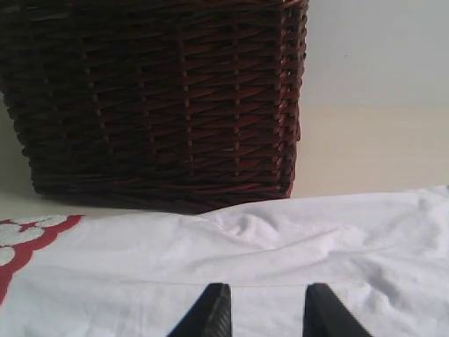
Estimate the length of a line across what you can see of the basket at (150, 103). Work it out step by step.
Real size ≈ 27.0 cm
Edges: (6, 105), (297, 105)
Size in the image = 297 − 6 = 291 px
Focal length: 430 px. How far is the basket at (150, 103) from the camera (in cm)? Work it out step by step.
Distance from the camera = focal length × real size / size in the image = 430 × 27.0 / 291 = 39.9 cm
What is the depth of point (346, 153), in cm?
55.2
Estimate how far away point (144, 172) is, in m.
0.43
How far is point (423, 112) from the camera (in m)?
0.66
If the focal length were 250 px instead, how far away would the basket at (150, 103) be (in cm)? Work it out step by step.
Distance from the camera = focal length × real size / size in the image = 250 × 27.0 / 291 = 23.2 cm
